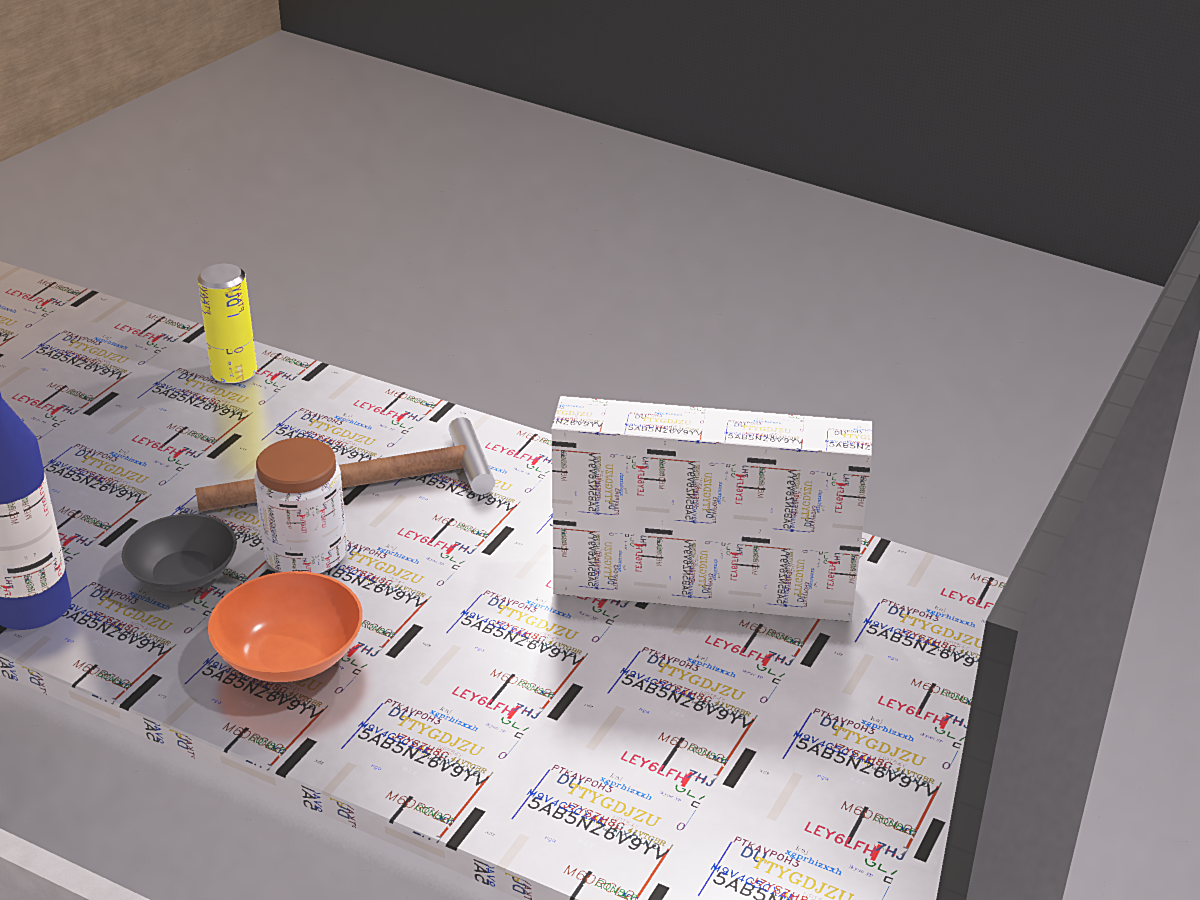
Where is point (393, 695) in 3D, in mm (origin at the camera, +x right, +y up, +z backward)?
(-190, -225, -1612)

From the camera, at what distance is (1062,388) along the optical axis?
374.5 cm

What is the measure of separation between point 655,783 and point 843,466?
0.332m

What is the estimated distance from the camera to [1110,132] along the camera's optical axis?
3987 mm

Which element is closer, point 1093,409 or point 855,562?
point 855,562

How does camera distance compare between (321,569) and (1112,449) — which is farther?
(321,569)

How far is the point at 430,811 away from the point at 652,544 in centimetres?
34.3

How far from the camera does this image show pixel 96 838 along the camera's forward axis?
2.701 m

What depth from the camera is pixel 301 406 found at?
1995 millimetres

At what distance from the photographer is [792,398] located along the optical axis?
3.706 m

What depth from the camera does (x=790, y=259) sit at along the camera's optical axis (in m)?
4.192

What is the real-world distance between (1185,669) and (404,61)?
300.9 centimetres

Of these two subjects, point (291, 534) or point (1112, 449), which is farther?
point (291, 534)

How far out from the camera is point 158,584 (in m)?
1.691

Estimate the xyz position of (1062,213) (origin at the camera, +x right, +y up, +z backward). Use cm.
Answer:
(109.5, 56.0, -415.3)

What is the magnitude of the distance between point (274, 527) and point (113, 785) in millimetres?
1256

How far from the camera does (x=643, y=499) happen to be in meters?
1.647
